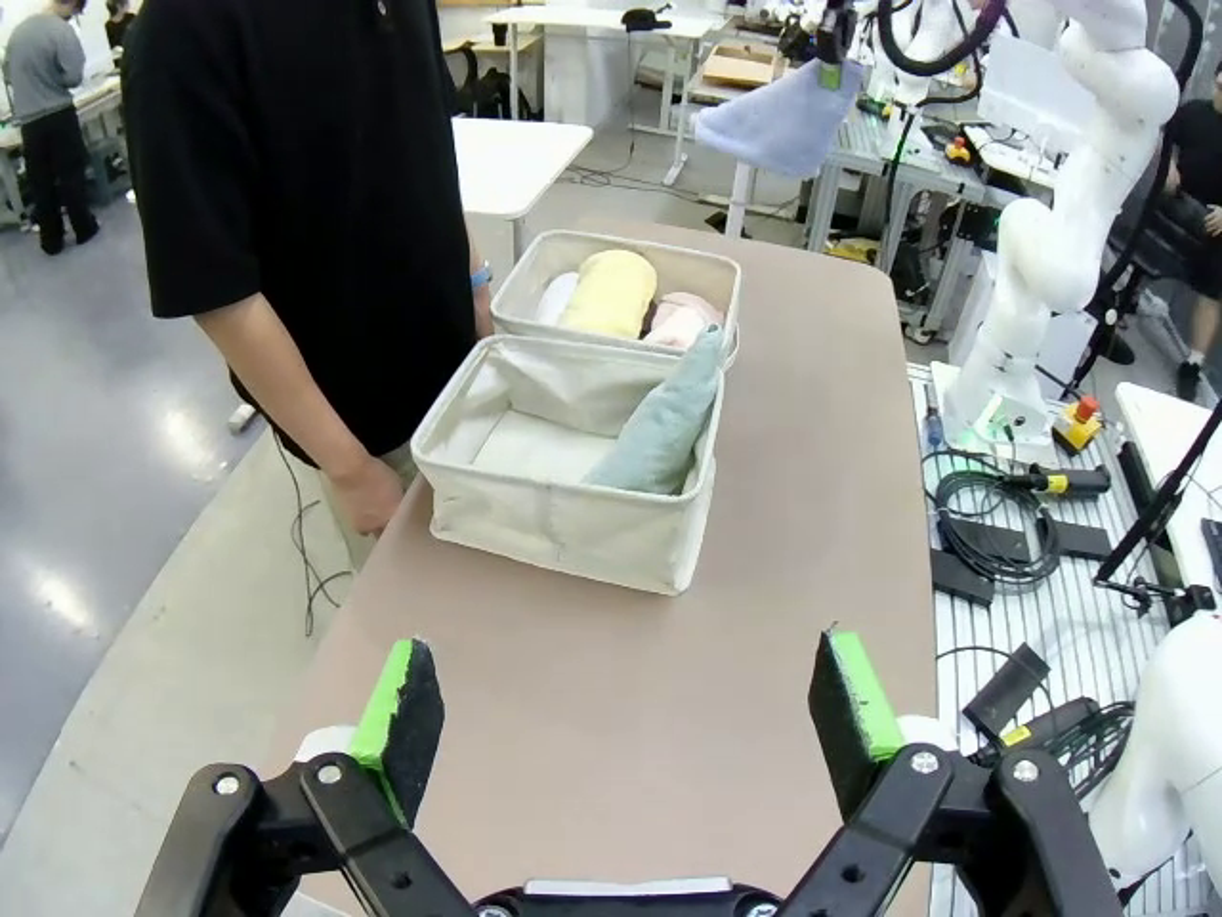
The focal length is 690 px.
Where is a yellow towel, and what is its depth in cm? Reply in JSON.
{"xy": [617, 281], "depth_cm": 85.7}
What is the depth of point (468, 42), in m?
3.16
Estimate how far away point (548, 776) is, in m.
0.55
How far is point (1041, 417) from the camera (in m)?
1.05
